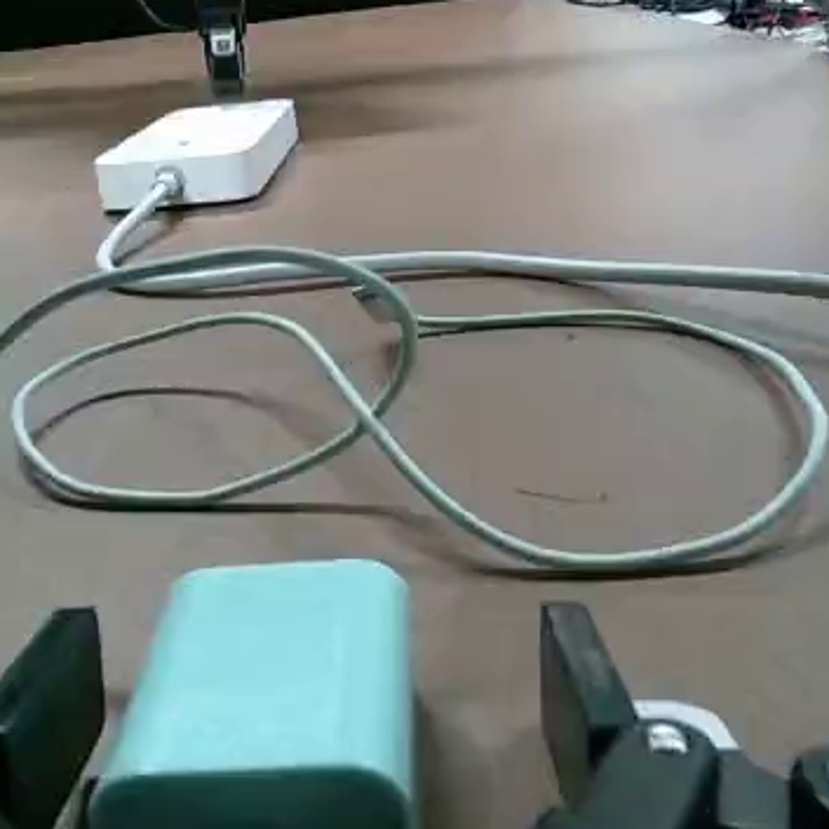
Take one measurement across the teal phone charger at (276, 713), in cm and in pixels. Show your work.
True span ≈ 4.1 cm
Opposite edges: (125, 713), (414, 713)
Span in pixels = 414 − 125 = 289 px
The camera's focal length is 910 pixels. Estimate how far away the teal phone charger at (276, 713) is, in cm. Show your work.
Depth = focal length × true span ÷ span in pixels = 910 × 4.1 ÷ 289 = 12.9 cm
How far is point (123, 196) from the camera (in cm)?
47.7
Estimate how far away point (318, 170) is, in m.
0.535
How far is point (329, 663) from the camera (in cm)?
13.1
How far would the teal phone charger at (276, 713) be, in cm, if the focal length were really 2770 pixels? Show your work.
Depth = focal length × true span ÷ span in pixels = 2770 × 4.1 ÷ 289 = 39.3 cm
